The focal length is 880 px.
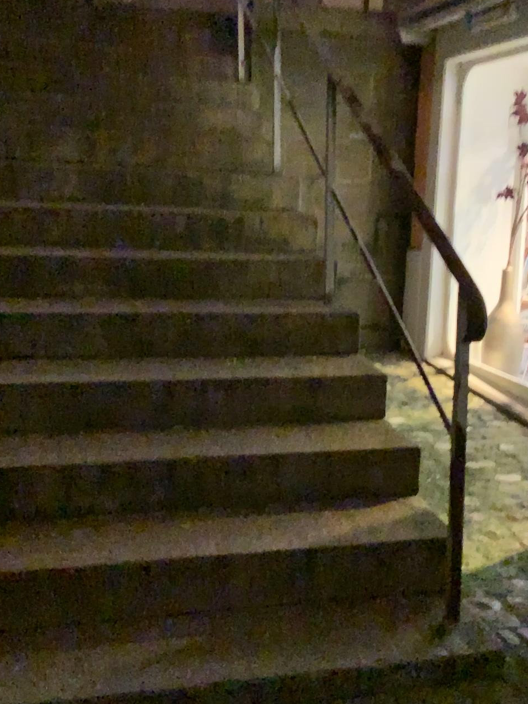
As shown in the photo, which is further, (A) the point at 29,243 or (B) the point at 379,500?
(A) the point at 29,243

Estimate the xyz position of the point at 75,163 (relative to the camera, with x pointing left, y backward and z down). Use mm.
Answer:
(843, -3914, -840)

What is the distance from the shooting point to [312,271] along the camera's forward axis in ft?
12.0

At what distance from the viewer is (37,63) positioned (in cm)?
475

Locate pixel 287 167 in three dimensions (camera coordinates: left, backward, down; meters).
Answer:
(-0.11, -4.11, -0.87)

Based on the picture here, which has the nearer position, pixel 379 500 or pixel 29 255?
pixel 379 500

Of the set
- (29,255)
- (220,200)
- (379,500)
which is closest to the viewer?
(379,500)

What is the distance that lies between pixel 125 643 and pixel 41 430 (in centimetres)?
77

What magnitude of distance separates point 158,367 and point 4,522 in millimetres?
771

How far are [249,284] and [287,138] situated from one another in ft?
3.69

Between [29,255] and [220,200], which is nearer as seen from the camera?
[29,255]

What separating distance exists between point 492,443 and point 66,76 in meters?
2.89

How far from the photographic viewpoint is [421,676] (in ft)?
7.45

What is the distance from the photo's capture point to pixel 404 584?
2.55 m

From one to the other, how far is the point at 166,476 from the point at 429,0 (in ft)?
10.9

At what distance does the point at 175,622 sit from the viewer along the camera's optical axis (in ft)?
7.65

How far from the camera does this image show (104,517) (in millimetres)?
2555

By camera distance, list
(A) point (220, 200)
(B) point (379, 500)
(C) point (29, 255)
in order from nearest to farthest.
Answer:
(B) point (379, 500) → (C) point (29, 255) → (A) point (220, 200)

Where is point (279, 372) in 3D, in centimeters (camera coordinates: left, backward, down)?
(-5, -311, 7)

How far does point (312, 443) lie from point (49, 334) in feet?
3.27

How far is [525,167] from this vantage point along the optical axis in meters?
4.57

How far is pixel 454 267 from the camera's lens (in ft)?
7.31

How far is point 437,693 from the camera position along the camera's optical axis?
223 cm
